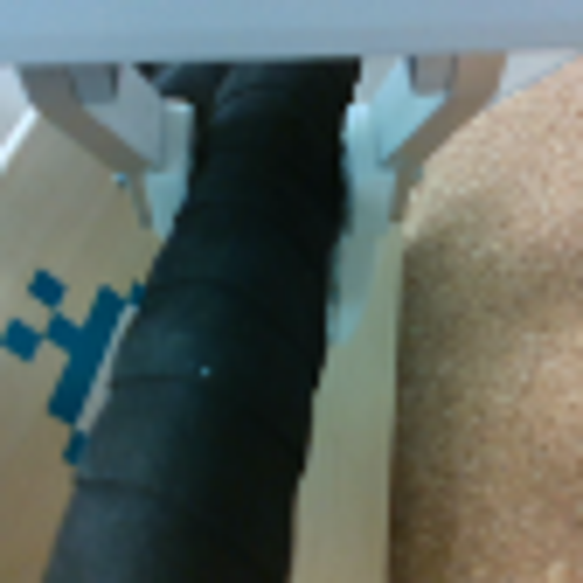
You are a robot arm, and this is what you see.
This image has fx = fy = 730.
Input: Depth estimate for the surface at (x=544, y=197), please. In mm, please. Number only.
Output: 310
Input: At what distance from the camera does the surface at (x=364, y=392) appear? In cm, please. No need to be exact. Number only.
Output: 26
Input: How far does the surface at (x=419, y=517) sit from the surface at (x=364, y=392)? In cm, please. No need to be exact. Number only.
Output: 5
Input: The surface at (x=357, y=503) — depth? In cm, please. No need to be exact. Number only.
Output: 24
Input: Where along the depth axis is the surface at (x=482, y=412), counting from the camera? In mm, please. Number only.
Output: 264
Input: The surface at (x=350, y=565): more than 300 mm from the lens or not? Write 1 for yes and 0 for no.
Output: 0
